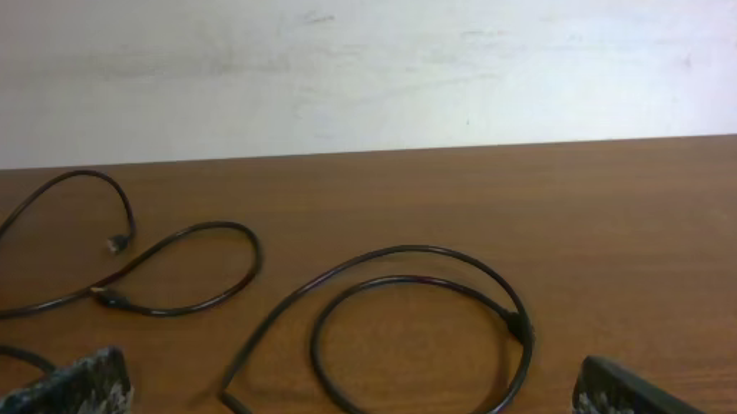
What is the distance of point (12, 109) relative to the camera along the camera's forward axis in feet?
1.92

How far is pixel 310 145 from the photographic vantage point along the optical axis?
619 millimetres

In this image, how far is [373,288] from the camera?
0.38 metres

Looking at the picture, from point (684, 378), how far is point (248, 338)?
0.29m

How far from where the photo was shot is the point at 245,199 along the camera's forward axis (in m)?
0.52

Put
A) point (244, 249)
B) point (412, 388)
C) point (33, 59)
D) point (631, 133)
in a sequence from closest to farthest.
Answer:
point (412, 388) < point (244, 249) < point (33, 59) < point (631, 133)

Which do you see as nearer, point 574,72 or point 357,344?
point 357,344

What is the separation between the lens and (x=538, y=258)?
40.8 cm

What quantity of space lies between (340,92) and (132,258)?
0.31 metres

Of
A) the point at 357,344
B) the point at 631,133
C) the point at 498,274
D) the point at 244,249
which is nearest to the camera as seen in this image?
the point at 357,344

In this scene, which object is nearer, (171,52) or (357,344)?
(357,344)

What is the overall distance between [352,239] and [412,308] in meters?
0.11

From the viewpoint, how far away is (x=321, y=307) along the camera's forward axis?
1.195 ft

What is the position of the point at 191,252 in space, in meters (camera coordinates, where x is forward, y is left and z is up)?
(0.437, 0.168, -0.043)

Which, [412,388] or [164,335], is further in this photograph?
[164,335]

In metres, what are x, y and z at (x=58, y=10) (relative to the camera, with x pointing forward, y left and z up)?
(0.533, 0.361, 0.228)

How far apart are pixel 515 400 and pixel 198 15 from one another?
515mm

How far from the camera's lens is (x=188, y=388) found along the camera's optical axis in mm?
300

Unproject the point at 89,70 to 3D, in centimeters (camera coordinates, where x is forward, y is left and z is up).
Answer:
(56.6, 34.4, 16.8)

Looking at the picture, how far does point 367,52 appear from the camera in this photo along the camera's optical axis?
0.56 metres

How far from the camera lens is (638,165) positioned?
0.56 metres

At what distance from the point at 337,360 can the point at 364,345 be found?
2.3 cm

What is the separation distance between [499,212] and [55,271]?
1.404 feet
